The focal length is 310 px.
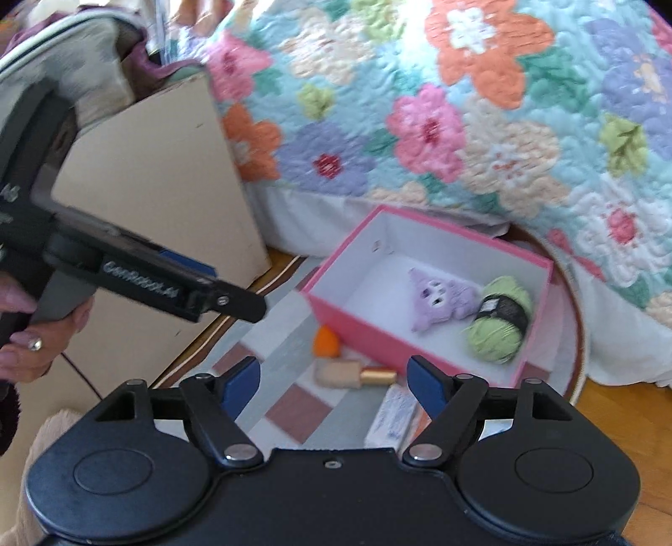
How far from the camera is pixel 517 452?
0.05 meters

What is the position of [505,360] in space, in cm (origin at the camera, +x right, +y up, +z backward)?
(23.5, -9.3, -37.1)

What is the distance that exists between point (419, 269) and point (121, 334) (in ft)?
1.57

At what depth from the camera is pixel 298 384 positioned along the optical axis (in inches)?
17.19

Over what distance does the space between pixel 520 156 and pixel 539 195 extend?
2.12 inches

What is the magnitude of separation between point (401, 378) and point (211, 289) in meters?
0.33

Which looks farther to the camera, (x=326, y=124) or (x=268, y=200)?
(x=268, y=200)

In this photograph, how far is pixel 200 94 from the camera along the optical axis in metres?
0.36

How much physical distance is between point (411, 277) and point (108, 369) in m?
0.51

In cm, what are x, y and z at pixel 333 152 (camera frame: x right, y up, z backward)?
(0.2, 23.1, -48.6)

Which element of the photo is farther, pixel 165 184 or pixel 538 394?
pixel 165 184

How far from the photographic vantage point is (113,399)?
70 millimetres

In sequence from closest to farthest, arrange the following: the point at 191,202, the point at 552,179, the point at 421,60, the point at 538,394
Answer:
the point at 538,394, the point at 552,179, the point at 421,60, the point at 191,202

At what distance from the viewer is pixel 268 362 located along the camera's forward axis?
471mm

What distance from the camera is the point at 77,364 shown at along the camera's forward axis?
1.092 feet

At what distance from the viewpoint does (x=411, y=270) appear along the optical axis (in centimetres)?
49.2

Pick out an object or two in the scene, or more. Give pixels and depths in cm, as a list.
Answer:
- pink box (361, 332): 38.5 cm
- gold cap (379, 376): 40.0 cm
- purple plush toy (437, 294): 44.8 cm
- orange sponge (325, 340): 43.7 cm

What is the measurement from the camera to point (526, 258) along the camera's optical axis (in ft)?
1.24
